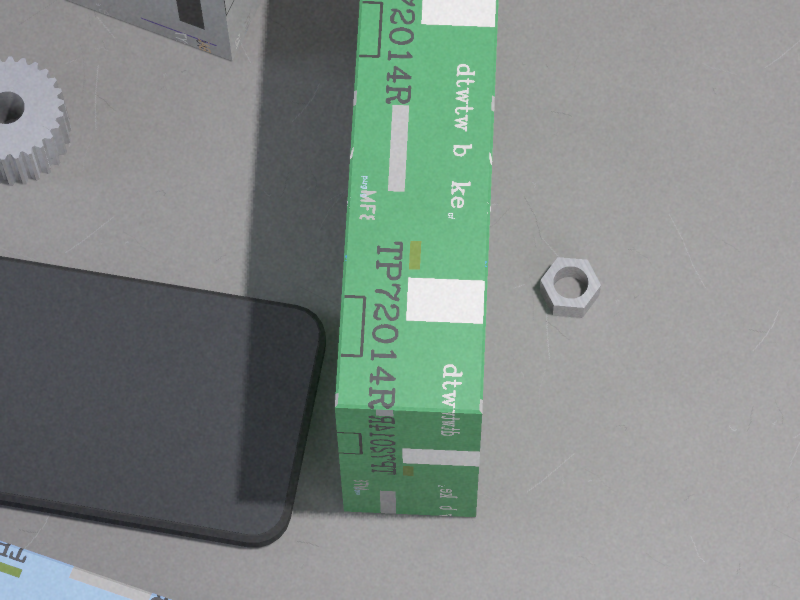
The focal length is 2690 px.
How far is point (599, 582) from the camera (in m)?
0.80
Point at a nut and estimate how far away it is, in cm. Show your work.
Pixel: (574, 271)
Opposite edges: (540, 285), (599, 289)
Size in pixels = √((599 - 540)² + (289 - 285)²) = 59 px
Physical size ≈ 1.8 cm
Depth = focal length × physical size / size in pixels = 2690 × 1.8 / 59 = 82.1 cm
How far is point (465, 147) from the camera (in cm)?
75.0
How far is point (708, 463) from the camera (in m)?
0.81
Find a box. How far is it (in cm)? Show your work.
Pixel: (417, 257)
Opposite edges: (344, 253), (487, 258)
Size in pixels = √((487 - 344)² + (258 - 253)²) = 143 px
Physical size ≈ 3.9 cm
Depth = focal length × physical size / size in pixels = 2690 × 3.9 / 143 = 73.4 cm
